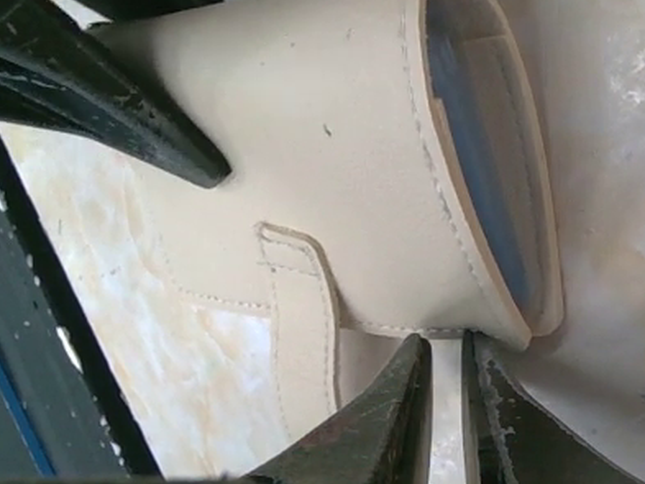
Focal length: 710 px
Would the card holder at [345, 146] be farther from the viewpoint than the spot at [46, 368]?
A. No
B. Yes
A.
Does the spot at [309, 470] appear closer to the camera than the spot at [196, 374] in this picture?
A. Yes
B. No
A.
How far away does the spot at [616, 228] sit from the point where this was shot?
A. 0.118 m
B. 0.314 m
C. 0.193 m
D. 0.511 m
A.
